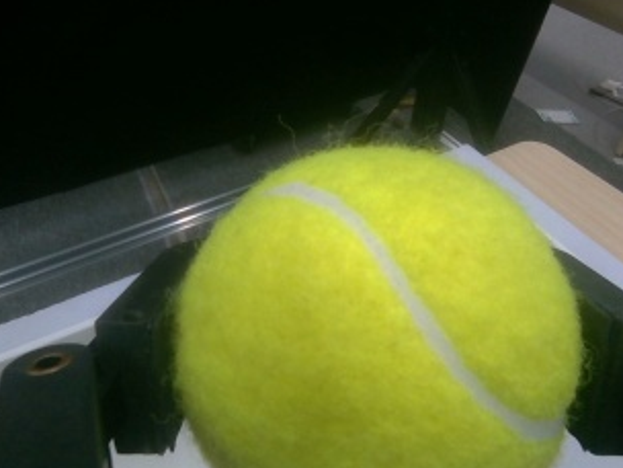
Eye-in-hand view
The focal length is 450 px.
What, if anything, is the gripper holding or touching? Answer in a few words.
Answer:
A yellow-green tennis ball
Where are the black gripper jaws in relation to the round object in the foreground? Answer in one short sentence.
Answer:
The black jaws are on either side of the round object.
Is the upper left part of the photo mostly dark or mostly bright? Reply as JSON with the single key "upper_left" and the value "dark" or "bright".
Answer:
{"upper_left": "dark"}
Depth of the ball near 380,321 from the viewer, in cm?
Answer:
5.4 cm.
